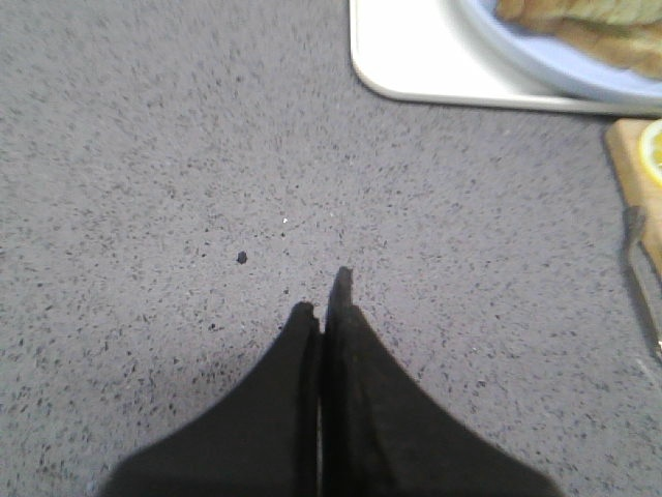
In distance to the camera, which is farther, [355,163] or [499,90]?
[499,90]

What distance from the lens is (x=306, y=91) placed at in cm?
32.7

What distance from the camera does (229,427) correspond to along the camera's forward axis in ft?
0.213

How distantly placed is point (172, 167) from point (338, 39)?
0.149 meters

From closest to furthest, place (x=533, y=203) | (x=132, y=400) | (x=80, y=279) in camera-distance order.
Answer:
(x=132, y=400), (x=80, y=279), (x=533, y=203)

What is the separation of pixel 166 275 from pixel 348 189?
11.0 centimetres

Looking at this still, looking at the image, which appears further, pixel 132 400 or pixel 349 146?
pixel 349 146

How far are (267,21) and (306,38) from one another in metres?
0.031

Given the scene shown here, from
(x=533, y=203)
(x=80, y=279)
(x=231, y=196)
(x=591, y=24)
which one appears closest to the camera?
(x=80, y=279)

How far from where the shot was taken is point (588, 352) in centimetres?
26.5

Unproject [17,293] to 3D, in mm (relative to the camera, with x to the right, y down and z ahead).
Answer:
(-151, 33, 246)

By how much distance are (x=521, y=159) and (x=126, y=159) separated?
0.239 meters

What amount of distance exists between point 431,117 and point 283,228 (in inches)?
4.96

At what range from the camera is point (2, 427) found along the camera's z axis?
0.218m

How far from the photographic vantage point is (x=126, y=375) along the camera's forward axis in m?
0.234

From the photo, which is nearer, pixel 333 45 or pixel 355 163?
pixel 355 163

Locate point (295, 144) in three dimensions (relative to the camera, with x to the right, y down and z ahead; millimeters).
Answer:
(-22, -49, 306)

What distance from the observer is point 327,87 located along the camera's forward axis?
1.085 ft

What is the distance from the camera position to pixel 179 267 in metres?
0.262

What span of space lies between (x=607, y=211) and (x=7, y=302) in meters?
0.332

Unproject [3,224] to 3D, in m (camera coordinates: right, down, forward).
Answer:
(-0.168, -0.001, 0.263)

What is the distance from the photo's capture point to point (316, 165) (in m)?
0.300

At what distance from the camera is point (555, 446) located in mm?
240
